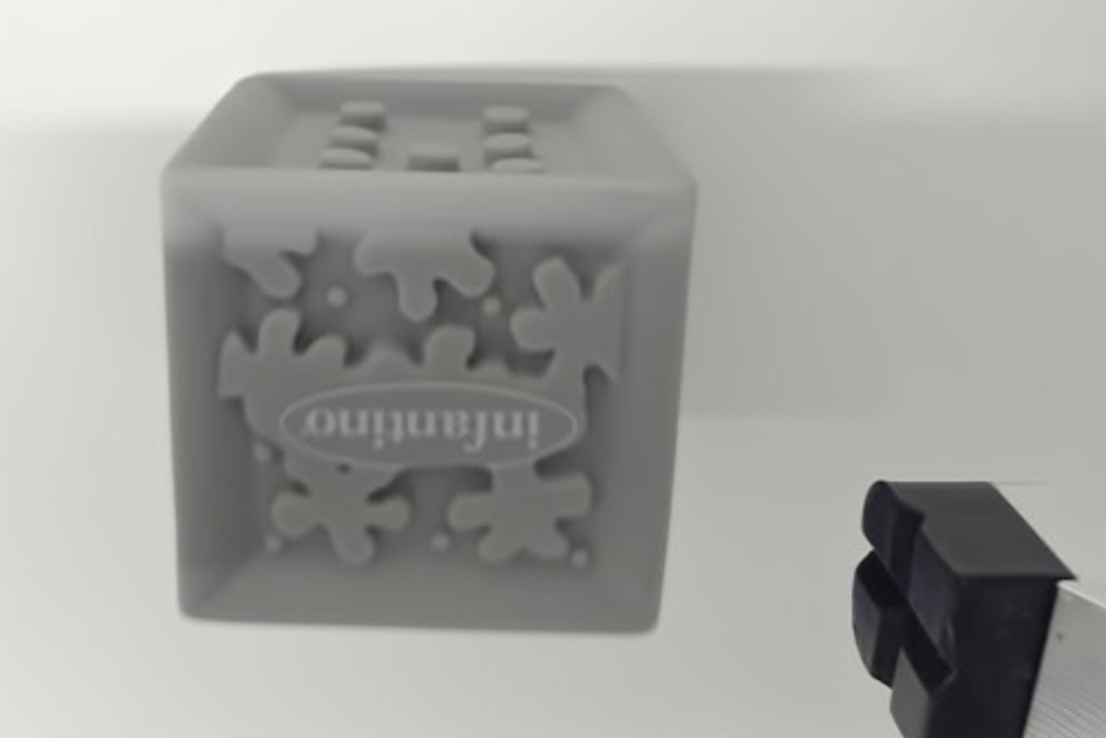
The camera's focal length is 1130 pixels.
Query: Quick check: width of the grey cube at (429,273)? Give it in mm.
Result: 54
